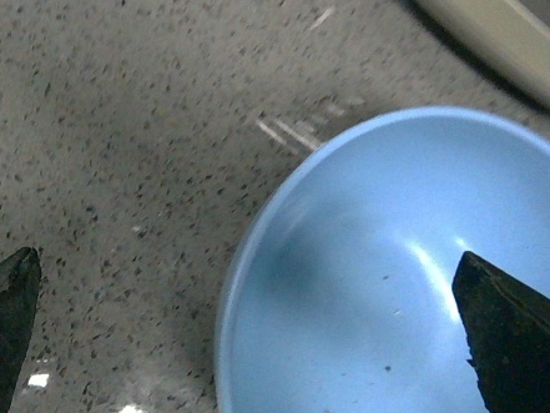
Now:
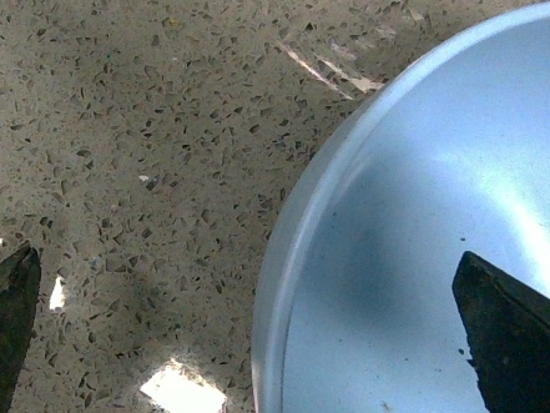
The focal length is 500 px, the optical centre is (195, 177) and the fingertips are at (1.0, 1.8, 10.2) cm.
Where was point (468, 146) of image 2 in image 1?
[381, 203]
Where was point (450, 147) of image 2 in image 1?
[368, 205]
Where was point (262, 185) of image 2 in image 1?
[227, 234]
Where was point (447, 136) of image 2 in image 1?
[363, 197]
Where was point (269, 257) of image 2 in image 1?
[226, 283]
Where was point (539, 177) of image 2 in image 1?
[437, 230]
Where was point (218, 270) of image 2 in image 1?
[193, 301]
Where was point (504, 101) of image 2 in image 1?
[409, 172]
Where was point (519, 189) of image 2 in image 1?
[424, 238]
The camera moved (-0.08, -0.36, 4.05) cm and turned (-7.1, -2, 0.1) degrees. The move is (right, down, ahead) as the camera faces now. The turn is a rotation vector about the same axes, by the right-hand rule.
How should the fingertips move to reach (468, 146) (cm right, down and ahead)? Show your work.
Same point in image 1: (381, 203)
Lens distortion: small
Corrected for the turn = (381, 203) rotated by (7.1, 2, -0.1) degrees = (401, 141)
Shift in x = 401 - 468 = -67 px
Pixels from centre = 401 - 195 = 206 px
Depth = (focal length * move right - pixels from centre * move ahead) / shift = (500 * (-0.08) - 206 * 4.05) / (-67) = (-40 - 834.3) / (-67) = -874.3 / (-67) = 13.0 cm
Right of the camera = (x - centre x) * depth / focal length = (468 - 195) * 13.0 / 500 = 7.1 cm
Down from the camera = (y - centre y) * depth / focal length = (146 - 177) * 13.0 / 500 = -0.8 cm
Offset = (right, down, depth) - fingertips = (7.1, -0.8, 13.0) - (1.0, 1.8, 10.2) = (6.1, -2.6, 2.8) cm
If I closed now, would that point be between the fingertips? no
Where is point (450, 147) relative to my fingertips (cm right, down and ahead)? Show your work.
Same point in image 1: (368, 205)
Lens distortion: small
Corrected for the turn = (368, 205) rotated by (7.1, 2, -0.1) degrees = (388, 143)
Shift in x = 388 - 450 = -62 px
Pixels from centre = 388 - 195 = 193 px
Depth = (focal length * move right - pixels from centre * move ahead) / shift = (500 * (-0.08) - 193 * 4.05) / (-62) = (-40 - 781.65) / (-62) = -821.65 / (-62) = 13.3 cm
Right of the camera = (x - centre x) * depth / focal length = (450 - 195) * 13.3 / 500 = 6.8 cm
Down from the camera = (y - centre y) * depth / focal length = (147 - 177) * 13.3 / 500 = -0.8 cm
Offset = (right, down, depth) - fingertips = (6.8, -0.8, 13.3) - (1.0, 1.8, 10.2) = (5.8, -2.6, 3.1) cm
If I closed now, would that point be between the fingertips? no
